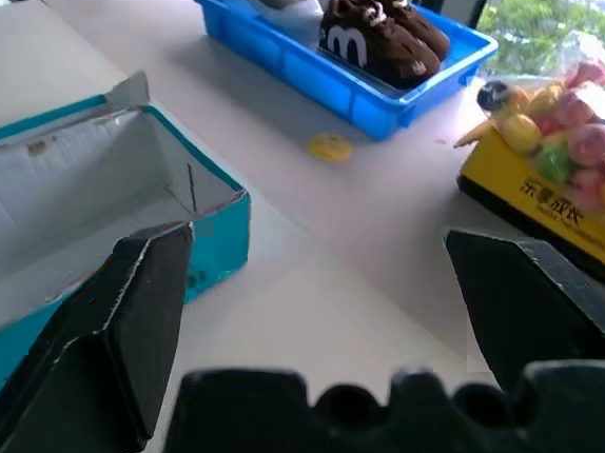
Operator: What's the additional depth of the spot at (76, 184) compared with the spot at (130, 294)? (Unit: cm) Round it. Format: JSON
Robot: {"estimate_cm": 23}
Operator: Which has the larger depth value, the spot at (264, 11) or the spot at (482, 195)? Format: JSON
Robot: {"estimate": "spot at (264, 11)"}
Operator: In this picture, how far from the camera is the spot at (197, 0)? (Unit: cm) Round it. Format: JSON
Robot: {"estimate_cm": 53}
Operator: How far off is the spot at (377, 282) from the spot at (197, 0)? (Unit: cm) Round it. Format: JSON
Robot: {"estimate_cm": 45}
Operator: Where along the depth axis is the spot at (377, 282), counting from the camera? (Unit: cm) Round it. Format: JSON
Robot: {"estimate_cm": 31}
